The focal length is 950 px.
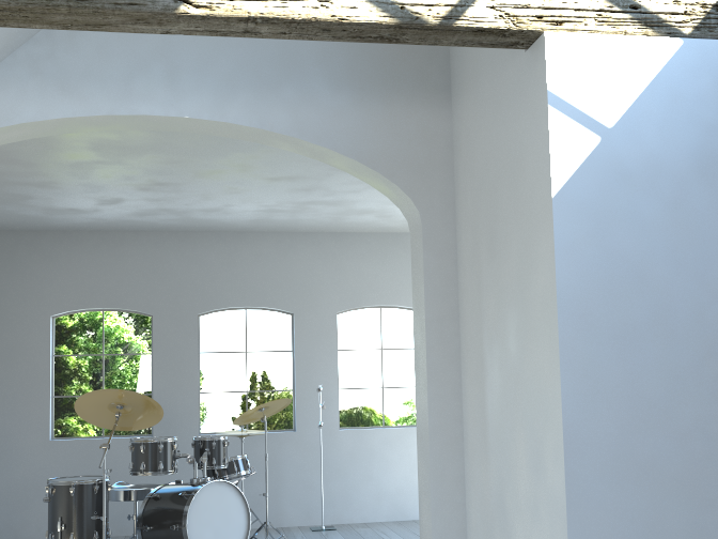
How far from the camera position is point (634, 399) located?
3.26 metres

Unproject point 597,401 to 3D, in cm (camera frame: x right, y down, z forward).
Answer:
(82, 46, 324)

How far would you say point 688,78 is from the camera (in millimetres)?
3451

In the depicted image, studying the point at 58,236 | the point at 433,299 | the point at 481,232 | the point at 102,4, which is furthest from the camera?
the point at 58,236

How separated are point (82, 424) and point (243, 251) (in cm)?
228

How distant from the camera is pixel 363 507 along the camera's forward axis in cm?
943

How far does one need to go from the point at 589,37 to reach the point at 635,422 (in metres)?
1.38

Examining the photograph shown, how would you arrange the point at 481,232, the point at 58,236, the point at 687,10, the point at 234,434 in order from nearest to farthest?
the point at 687,10 → the point at 481,232 → the point at 234,434 → the point at 58,236

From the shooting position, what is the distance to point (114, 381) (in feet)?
30.5

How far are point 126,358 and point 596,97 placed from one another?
6903mm

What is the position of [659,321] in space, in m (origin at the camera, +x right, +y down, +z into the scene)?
(1.06, 0.18, 3.31)

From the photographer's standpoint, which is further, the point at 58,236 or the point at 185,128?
the point at 58,236

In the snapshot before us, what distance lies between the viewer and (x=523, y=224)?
3608 millimetres

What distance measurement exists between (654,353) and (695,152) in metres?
0.75

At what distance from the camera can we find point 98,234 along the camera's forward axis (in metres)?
9.36

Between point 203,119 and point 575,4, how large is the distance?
1.83 m

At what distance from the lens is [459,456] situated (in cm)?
442

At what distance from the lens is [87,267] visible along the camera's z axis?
930 cm

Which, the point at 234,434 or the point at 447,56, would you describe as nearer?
the point at 447,56

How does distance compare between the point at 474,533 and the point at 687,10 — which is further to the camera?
the point at 474,533

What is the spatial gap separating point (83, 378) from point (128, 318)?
72cm

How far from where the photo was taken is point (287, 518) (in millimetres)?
9298

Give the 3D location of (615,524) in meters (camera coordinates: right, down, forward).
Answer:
(0.88, 0.87, 3.19)
